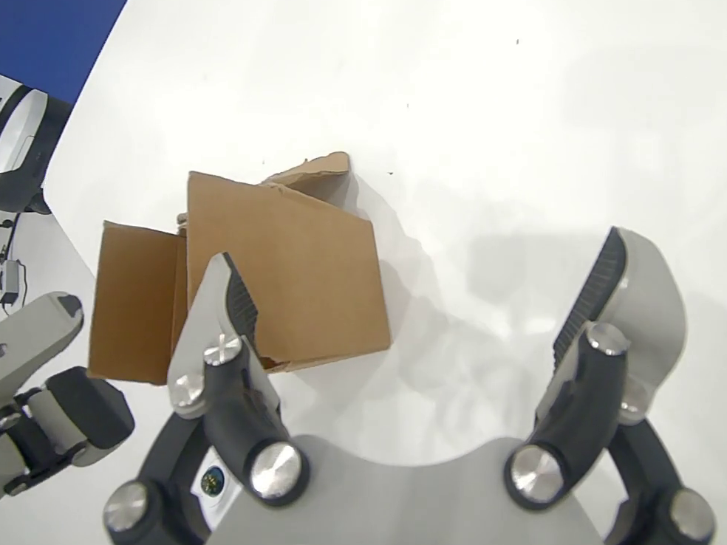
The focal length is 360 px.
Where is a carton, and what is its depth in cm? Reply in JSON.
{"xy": [304, 258], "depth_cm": 17.2}
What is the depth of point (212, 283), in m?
0.099
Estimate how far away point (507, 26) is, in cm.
22.1
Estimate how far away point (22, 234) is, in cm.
233.0
